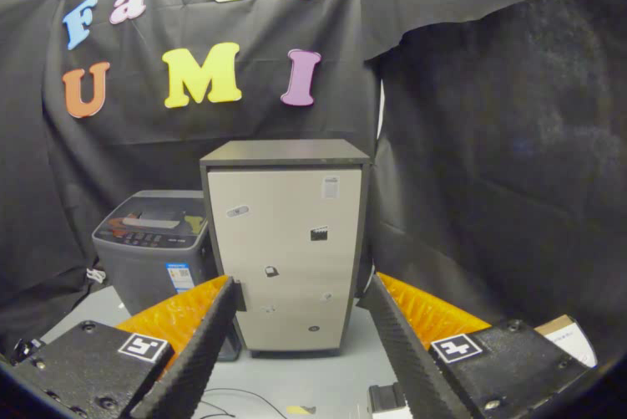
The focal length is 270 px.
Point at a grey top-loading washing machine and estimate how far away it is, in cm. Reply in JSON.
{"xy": [151, 251], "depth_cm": 63.1}
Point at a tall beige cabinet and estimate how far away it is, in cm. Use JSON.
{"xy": [285, 251], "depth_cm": 65.9}
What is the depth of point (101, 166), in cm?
112.4
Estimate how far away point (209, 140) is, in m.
1.18
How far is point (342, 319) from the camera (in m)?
0.77
